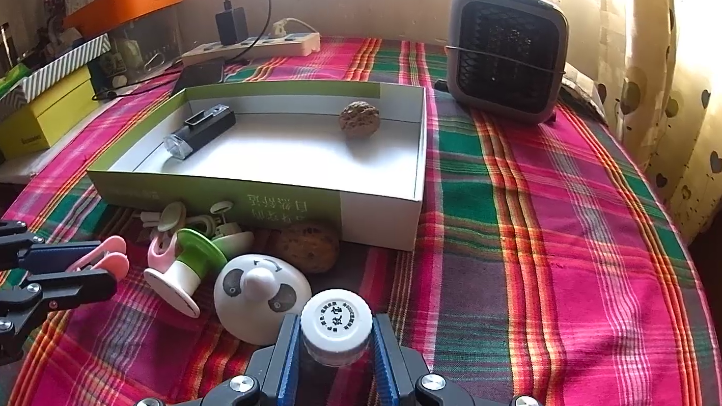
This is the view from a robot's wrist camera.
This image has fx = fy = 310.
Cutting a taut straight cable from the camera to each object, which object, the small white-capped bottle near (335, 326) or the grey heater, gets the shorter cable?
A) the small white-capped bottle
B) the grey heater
A) the small white-capped bottle
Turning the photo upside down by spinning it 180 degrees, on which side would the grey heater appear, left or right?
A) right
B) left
B) left
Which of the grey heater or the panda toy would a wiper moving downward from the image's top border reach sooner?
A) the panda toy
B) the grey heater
B) the grey heater
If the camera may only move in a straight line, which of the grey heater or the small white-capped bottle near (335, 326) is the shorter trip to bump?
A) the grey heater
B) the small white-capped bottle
B) the small white-capped bottle
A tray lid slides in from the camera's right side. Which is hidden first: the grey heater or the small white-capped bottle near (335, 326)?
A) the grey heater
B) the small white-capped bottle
A) the grey heater
